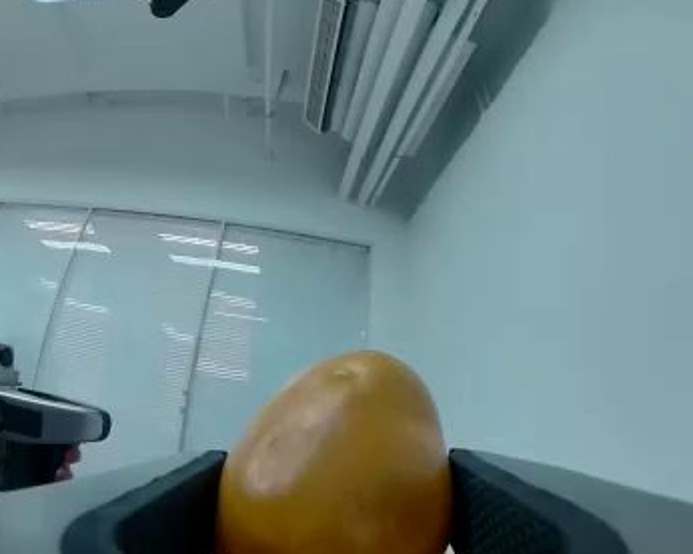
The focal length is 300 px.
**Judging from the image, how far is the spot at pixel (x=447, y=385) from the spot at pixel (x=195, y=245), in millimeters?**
Looks like 1974 mm.

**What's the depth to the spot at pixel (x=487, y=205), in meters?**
Roughly 1.433 m.

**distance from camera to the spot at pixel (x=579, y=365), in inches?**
30.1 in, roughly.

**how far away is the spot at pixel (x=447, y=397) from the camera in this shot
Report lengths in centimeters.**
About 146.5 cm from the camera.

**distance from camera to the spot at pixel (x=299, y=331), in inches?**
80.9 in.

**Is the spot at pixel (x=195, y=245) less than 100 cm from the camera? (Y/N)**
N

